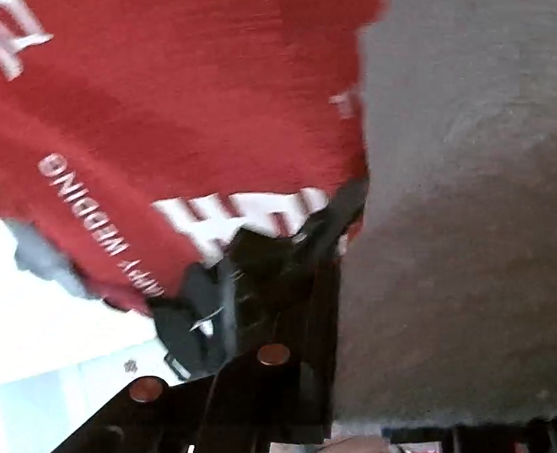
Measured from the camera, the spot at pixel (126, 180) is 0.52 metres away.
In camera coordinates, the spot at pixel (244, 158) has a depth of 0.46 metres.
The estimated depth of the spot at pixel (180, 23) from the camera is 0.29 metres.
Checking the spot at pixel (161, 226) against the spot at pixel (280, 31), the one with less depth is the spot at pixel (280, 31).
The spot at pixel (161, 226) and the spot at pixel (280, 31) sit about 0.37 metres from each other.
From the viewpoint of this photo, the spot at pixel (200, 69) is 0.33 metres away.
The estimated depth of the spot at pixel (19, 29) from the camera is 0.32 metres.
